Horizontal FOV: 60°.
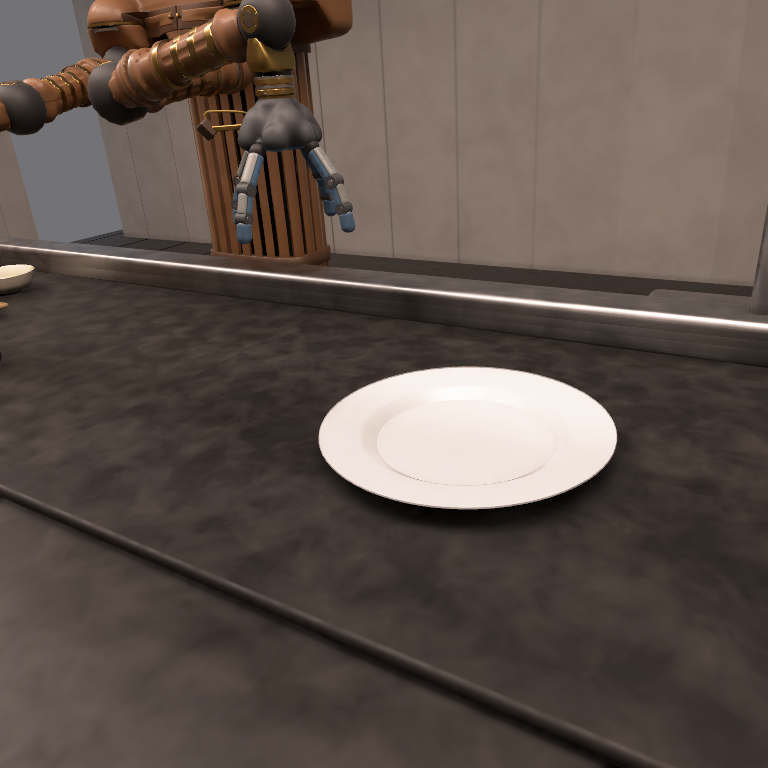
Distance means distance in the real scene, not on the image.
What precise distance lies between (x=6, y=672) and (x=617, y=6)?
463.2cm

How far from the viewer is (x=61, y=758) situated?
1.352ft

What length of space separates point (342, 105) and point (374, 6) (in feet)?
2.413

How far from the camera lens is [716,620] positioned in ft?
1.514

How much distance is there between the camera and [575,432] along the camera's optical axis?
0.680 m

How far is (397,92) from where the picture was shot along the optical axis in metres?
4.931

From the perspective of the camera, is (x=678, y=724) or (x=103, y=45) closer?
(x=678, y=724)

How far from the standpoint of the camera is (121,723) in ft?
1.420

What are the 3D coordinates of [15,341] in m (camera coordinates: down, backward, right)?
(-0.075, -1.170, -0.654)

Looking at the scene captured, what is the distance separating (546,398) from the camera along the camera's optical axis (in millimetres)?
756

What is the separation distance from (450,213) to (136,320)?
4143 mm

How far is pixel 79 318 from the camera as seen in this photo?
1274mm

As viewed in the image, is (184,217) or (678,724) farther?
(184,217)

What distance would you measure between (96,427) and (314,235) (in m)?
1.235

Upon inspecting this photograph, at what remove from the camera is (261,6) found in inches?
35.75

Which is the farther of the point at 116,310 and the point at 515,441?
the point at 116,310

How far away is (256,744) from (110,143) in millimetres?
7387

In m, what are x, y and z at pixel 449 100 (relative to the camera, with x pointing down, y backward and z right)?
(-2.042, -4.750, 0.472)

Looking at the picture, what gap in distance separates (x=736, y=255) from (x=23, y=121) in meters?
4.097

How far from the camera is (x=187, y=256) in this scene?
4.730 ft

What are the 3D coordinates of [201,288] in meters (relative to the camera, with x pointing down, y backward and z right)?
(-0.200, -1.378, -0.381)

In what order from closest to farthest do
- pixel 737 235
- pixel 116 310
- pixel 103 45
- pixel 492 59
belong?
pixel 116 310 < pixel 103 45 < pixel 737 235 < pixel 492 59

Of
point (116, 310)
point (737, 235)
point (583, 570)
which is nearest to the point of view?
point (583, 570)
